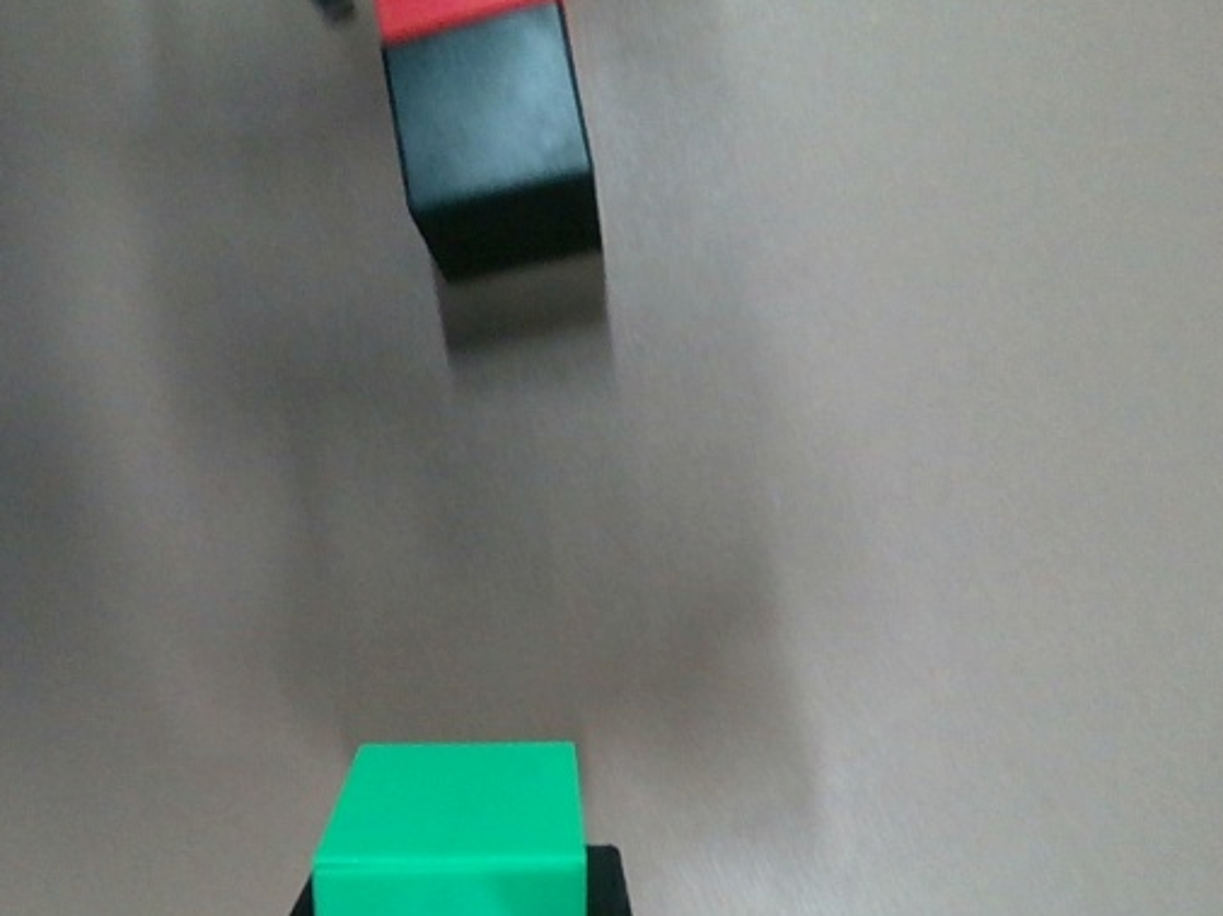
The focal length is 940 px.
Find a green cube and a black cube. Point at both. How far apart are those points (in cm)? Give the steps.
Green cube: pixel (453, 880), depth ≈ 11.8 cm
Black cube: pixel (506, 155), depth ≈ 16.5 cm
Gap across the image ≈ 11.2 cm
Depth gap = 16.5 - 11.8 = 4.7 cm
Straight-line distance = √(gap across the image² + depth gap²) = √(11.2² + 4.7²) = 12.1 cm
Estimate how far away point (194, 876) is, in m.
0.203
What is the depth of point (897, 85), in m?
0.194
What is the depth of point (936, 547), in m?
0.188
